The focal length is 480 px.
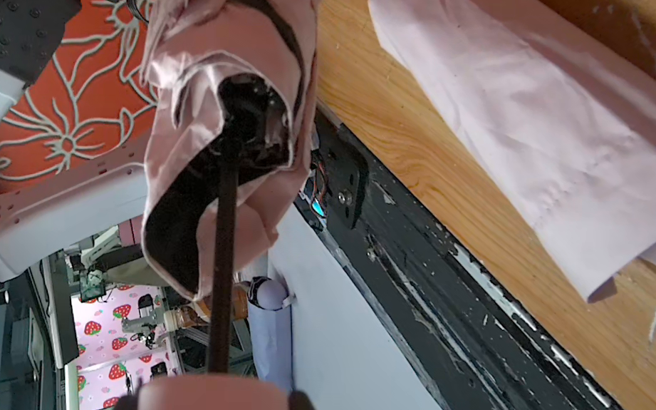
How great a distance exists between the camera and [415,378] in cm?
43.0

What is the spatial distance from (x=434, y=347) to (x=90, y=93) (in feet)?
1.89

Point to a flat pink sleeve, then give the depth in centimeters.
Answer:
[566,100], 19.8 centimeters

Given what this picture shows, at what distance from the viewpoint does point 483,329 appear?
0.35m

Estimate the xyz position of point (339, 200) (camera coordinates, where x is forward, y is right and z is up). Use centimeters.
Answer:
(45.9, 0.6, 0.6)

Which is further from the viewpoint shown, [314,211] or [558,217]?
[314,211]

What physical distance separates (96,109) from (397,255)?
0.53m

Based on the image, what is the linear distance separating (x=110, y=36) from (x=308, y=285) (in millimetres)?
433

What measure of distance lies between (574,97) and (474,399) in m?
0.23

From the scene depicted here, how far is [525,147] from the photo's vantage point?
0.690 feet

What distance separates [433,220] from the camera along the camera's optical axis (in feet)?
1.20

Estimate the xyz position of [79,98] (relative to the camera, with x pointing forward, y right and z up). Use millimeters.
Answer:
(666, -384, 152)

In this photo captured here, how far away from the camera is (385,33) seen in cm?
26.7

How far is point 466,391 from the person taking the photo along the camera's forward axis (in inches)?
14.71

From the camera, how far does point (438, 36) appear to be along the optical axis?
235mm

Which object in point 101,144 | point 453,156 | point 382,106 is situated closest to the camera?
point 453,156

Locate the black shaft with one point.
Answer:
(225, 248)

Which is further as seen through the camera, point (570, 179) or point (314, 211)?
point (314, 211)

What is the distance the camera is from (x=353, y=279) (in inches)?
19.36
